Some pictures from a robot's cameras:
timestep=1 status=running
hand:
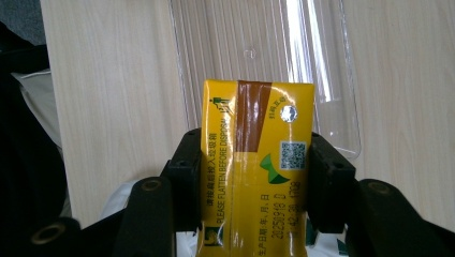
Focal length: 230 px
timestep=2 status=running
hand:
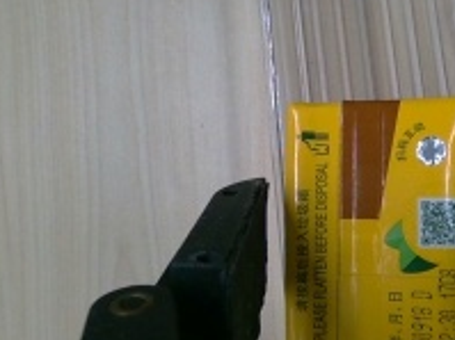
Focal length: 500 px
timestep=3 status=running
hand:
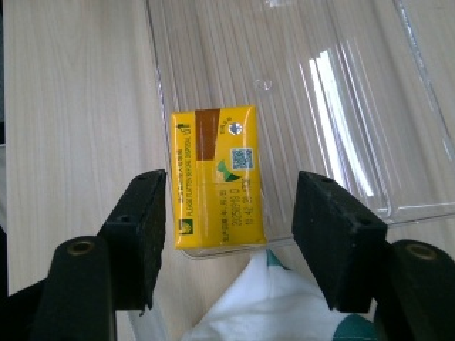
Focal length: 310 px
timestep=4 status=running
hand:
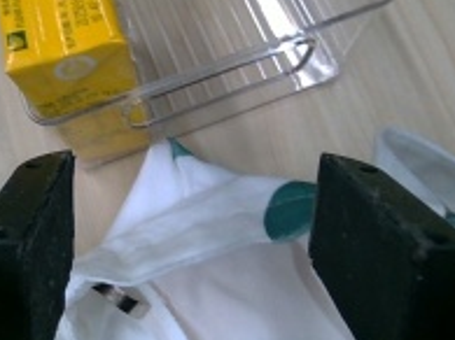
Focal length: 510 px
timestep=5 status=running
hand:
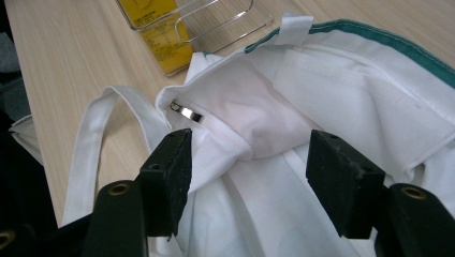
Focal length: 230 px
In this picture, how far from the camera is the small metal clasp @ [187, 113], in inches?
Roughly 8.6 in.
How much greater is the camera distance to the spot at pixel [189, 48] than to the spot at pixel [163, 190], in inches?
Roughly 7.1 in.
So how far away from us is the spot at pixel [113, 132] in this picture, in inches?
Roughly 10.0 in.
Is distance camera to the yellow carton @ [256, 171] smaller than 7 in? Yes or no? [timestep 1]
Yes.
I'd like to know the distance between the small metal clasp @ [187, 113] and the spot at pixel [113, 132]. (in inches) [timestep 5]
Roughly 3.8 in.
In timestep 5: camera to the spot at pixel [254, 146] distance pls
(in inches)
Roughly 7.8 in.
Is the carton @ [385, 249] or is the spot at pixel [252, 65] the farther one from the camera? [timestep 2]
The spot at pixel [252, 65].
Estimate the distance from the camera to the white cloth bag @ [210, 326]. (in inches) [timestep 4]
Roughly 8.8 in.
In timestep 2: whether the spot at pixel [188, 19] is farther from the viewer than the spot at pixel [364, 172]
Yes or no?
Yes.
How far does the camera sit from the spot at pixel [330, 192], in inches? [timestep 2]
Roughly 3.4 in.
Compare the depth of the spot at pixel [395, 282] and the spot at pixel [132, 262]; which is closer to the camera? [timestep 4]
The spot at pixel [395, 282].
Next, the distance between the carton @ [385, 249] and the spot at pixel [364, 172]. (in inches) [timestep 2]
Roughly 0.5 in.
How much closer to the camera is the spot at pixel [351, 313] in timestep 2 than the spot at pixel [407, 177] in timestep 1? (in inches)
8.6 in.
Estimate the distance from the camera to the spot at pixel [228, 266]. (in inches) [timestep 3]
Roughly 9.4 in.
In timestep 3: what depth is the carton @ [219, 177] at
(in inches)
Roughly 5.4 in.
